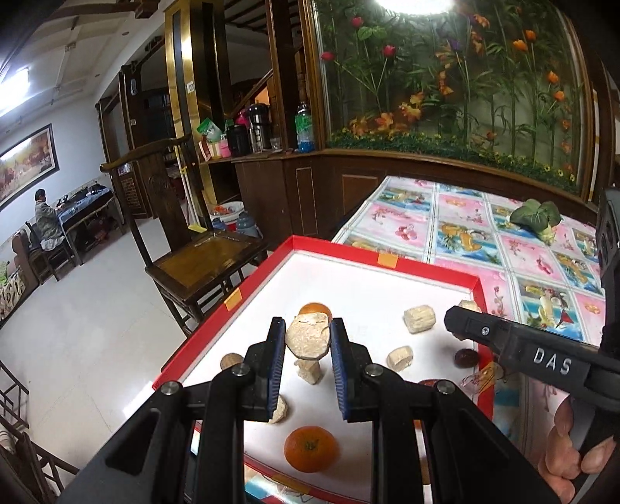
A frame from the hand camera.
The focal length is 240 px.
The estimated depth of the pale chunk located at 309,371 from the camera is 17 cm.
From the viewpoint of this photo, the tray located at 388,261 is 28 cm away.
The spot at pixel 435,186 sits 56 cm from the camera.
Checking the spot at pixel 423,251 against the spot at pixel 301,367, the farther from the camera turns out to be the spot at pixel 423,251.
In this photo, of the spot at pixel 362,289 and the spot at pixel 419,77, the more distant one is the spot at pixel 419,77.
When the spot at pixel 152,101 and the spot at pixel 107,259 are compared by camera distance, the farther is the spot at pixel 152,101.
